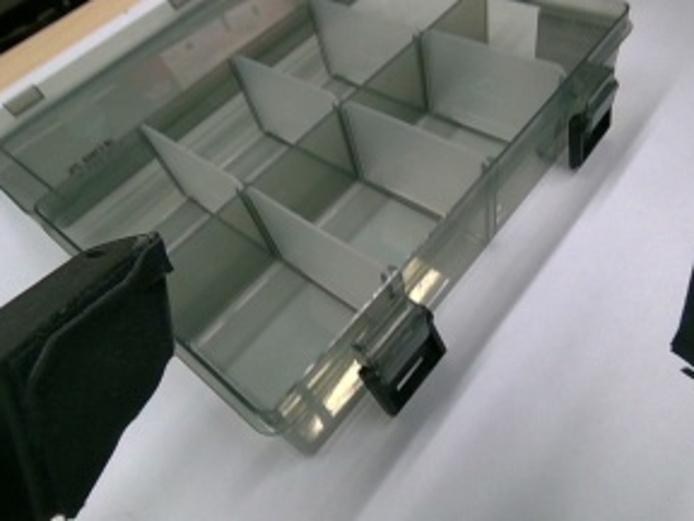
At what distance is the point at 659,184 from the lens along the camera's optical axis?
18.7cm

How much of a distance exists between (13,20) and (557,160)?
2065mm

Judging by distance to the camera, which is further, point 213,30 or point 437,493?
point 213,30

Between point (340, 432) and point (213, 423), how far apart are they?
43 mm

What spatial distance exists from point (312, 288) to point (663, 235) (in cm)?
12.7

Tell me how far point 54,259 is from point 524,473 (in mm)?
209

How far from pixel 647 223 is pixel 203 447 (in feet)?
0.556

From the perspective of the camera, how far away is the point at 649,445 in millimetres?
139

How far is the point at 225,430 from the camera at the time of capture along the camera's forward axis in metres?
0.172

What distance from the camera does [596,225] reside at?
0.601 feet

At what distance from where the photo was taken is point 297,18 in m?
0.239

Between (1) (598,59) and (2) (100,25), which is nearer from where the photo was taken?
(1) (598,59)

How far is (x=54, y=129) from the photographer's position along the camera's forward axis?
0.289 m

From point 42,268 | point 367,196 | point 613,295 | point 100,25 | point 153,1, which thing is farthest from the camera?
point 100,25

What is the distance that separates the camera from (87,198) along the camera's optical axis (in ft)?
0.678

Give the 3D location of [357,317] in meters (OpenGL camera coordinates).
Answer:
(0.003, -0.014, -0.133)

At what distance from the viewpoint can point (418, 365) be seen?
0.509 feet

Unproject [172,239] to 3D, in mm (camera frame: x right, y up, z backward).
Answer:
(-73, 9, -225)

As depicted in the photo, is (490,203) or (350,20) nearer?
(490,203)

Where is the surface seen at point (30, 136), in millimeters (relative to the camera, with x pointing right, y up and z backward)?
(-169, 67, -291)

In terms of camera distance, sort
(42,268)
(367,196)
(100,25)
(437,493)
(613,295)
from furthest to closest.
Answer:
(100,25), (42,268), (367,196), (613,295), (437,493)

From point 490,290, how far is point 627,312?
4.4cm

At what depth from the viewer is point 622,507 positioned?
0.132 m
